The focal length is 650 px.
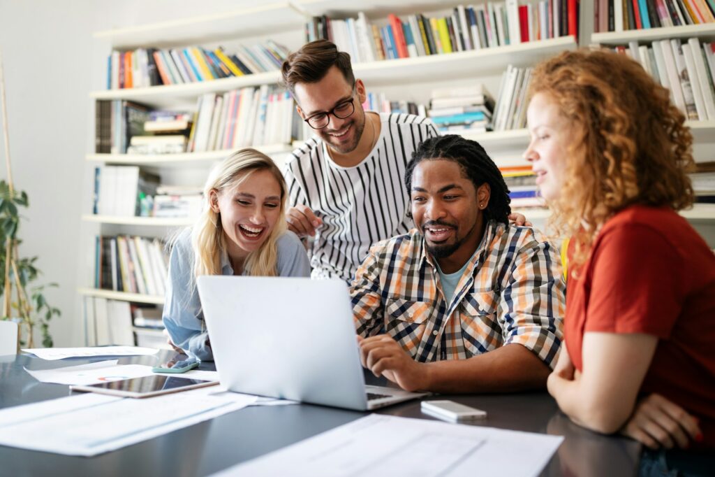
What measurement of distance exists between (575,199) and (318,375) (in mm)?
499

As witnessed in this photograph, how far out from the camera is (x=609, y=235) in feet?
3.12

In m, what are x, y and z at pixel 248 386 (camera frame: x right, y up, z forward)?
(-0.20, -0.27, 1.19)

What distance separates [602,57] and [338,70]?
110 centimetres

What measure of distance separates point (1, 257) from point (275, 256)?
1.96 m

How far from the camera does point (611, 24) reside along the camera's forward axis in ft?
8.58

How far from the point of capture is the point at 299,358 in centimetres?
108

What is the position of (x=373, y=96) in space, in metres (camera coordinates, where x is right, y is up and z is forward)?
(0.08, 0.68, 3.13)

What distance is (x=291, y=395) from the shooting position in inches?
44.7

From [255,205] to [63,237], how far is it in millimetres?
2378

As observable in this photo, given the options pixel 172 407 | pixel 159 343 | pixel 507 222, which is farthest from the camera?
pixel 159 343

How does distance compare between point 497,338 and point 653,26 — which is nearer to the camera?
point 497,338

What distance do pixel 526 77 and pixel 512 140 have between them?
0.27 metres

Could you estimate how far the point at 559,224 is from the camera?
120cm

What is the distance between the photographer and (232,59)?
3504mm

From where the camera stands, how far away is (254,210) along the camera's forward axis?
2.00m

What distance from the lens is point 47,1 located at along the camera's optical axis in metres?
3.77

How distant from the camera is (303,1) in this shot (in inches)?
122

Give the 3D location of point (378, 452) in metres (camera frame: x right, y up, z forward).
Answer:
(0.03, -0.27, 0.82)

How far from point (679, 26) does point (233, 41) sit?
233cm

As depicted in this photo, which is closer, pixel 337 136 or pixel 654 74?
pixel 337 136

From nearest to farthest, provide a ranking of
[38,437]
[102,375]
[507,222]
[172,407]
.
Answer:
[38,437]
[172,407]
[102,375]
[507,222]

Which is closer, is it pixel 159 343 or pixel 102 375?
pixel 102 375
